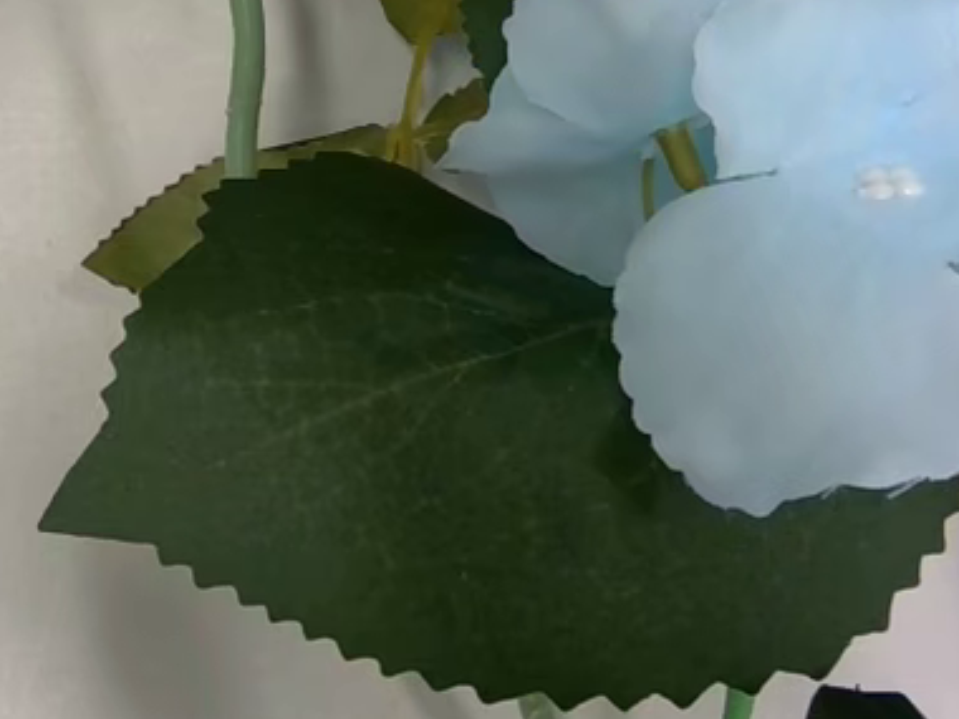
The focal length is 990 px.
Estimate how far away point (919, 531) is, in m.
0.103
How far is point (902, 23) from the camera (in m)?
0.101
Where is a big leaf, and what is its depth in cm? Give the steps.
Position in the image: (495, 435)
Edges: (133, 313), (882, 629)
Size in pixels = sqrt((882 - 133)^2 + (629 - 313)^2) = 813 px
Real size ≈ 8.5 cm
Distance from the camera = focal length * real size / size in pixels = 990 * 8.5 / 813 = 10.4 cm
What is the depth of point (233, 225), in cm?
12.0
